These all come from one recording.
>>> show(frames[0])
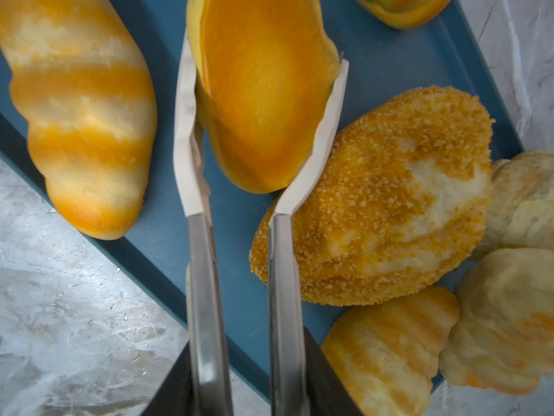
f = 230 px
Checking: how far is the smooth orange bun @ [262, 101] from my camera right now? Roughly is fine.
10 cm.

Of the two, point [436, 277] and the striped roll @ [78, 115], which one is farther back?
Point [436, 277].

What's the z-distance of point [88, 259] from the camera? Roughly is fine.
13 cm.

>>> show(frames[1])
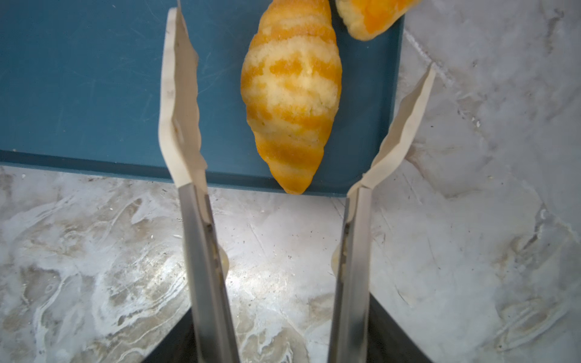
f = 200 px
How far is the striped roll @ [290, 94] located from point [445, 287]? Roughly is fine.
20 cm.

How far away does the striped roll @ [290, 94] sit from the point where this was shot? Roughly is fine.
12 cm.

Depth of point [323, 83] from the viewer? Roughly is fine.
12 cm.

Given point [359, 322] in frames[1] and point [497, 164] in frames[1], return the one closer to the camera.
Point [359, 322] in frames[1].

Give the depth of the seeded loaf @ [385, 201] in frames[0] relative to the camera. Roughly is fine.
12 cm.

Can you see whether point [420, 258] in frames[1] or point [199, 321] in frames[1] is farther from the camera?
Point [420, 258] in frames[1].

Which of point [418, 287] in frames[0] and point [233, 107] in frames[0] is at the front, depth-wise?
Point [233, 107] in frames[0].

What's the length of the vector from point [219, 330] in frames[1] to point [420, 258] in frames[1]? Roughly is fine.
18 cm.

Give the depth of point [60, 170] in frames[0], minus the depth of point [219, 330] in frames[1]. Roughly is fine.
3 cm.

